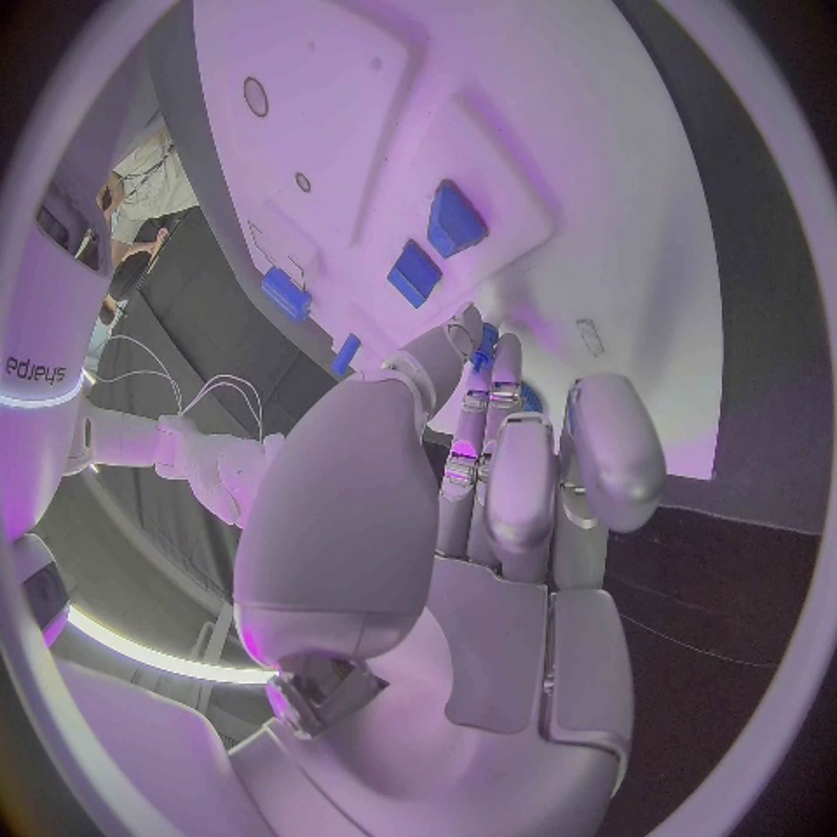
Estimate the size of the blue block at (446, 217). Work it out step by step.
Actual size ≈ 1.9 cm
Opposite edges: (434, 201), (468, 247)
Apparent size = √((468 - 434)² + (247 - 201)²) = 57 px
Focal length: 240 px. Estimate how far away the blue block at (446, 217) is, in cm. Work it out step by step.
Depth = focal length · actual size / apparent size = 240 · 1.9 / 57 = 8.0 cm
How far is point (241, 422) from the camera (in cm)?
104.3
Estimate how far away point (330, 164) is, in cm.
8.7
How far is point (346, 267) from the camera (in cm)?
16.6
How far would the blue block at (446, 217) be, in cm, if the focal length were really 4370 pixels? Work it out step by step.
Depth = focal length · actual size / apparent size = 4370 · 1.9 / 57 = 145.7 cm
